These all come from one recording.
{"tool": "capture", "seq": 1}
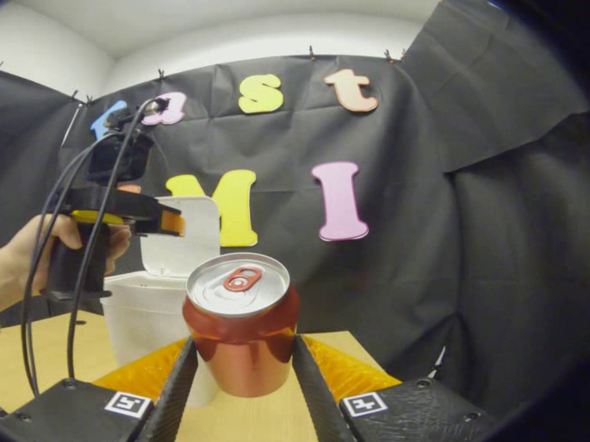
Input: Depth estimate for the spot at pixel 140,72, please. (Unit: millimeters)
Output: Roughly 1264 mm.
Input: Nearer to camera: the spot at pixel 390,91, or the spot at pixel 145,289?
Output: Looks like the spot at pixel 145,289.
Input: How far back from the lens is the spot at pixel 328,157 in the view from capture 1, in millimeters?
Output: About 860 mm from the camera.
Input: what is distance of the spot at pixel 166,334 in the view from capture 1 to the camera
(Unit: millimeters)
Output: About 314 mm from the camera.
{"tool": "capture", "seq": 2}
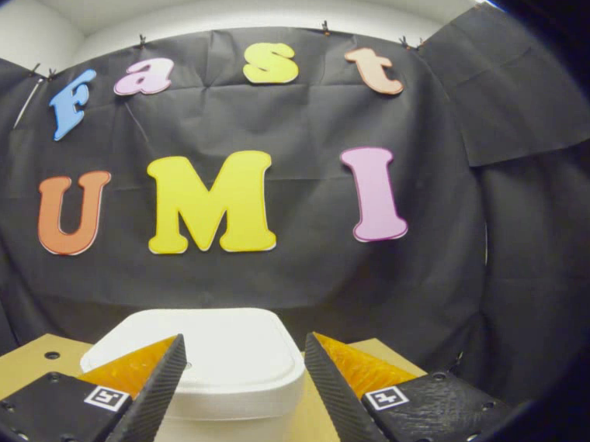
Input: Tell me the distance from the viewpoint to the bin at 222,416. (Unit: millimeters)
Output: About 134 mm.
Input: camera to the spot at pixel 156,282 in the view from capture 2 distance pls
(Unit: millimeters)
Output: 585 mm, roughly.
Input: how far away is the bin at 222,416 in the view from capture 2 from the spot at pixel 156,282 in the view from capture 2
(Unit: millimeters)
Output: About 555 mm apart.
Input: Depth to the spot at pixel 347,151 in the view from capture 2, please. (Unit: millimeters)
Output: Estimated at 687 mm.
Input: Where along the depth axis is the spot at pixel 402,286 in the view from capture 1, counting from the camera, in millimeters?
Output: 777 mm, roughly.
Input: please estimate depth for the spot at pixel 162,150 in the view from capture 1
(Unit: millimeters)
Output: I'd estimate 901 mm.
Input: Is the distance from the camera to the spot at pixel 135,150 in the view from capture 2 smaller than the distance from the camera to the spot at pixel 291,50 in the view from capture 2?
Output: Yes
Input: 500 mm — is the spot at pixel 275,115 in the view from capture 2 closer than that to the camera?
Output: No
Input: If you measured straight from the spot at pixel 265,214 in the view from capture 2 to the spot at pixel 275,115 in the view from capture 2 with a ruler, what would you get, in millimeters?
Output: Straight line: 346 mm.
